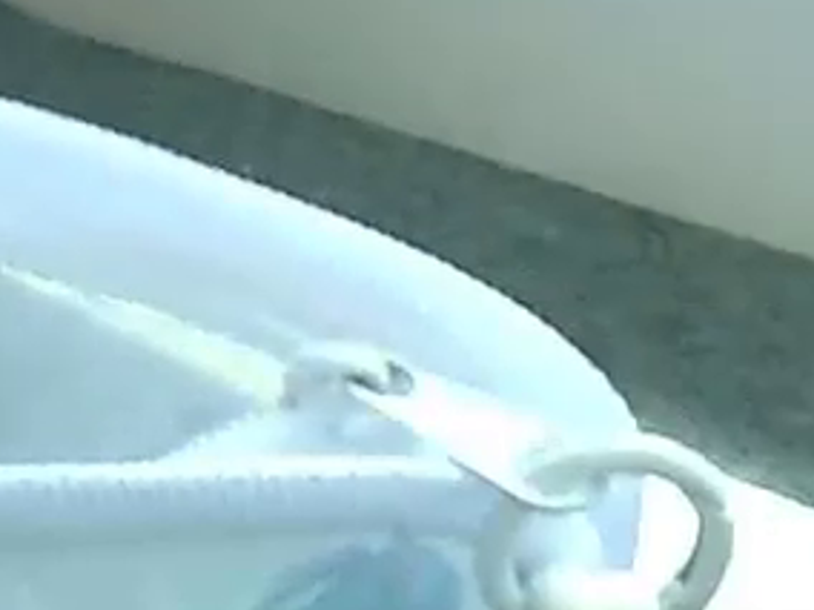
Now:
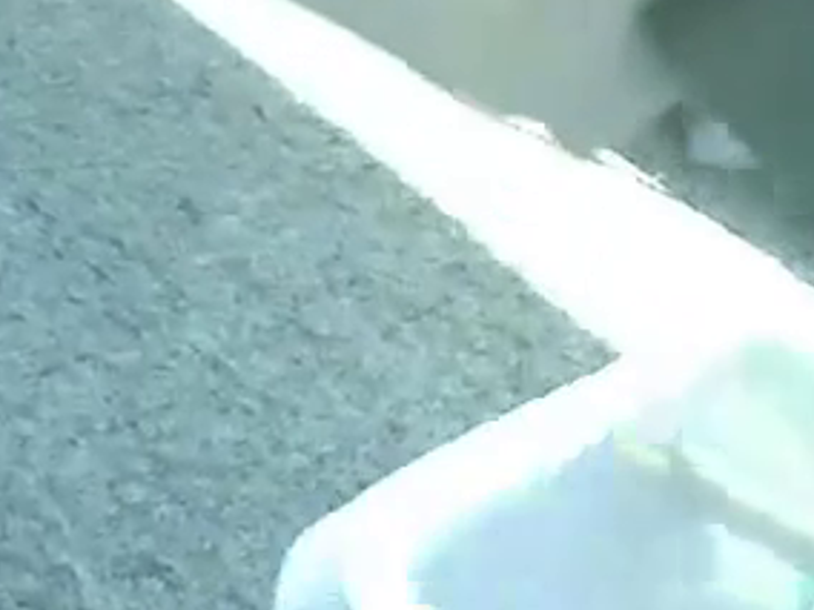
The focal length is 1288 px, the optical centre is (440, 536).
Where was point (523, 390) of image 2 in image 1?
out of view
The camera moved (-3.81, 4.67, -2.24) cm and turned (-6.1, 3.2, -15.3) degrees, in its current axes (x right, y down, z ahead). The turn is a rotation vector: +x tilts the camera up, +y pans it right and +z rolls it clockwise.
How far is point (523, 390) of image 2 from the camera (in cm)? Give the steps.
Same point in image 1: out of view, so can't triangulate
Depth by eye ≈ 35.7 cm
